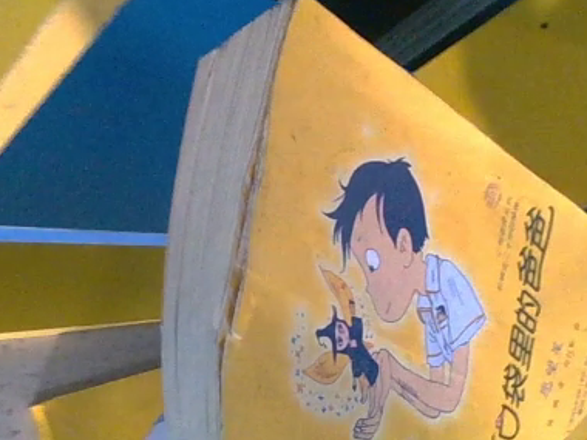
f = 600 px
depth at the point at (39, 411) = 33 cm
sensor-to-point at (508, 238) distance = 22 cm
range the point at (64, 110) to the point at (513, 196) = 19 cm
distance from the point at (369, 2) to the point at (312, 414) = 77 cm
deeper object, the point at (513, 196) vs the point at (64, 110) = the point at (64, 110)
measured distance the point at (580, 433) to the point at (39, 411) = 28 cm
